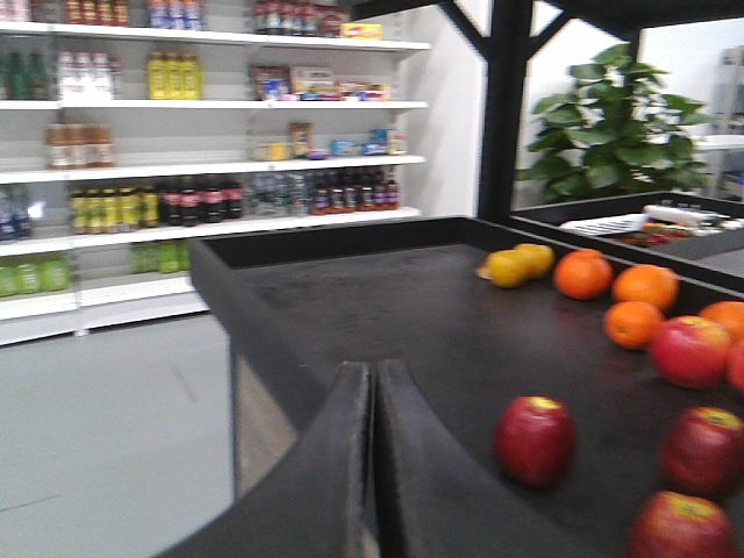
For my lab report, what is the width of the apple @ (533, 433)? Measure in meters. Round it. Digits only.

0.07

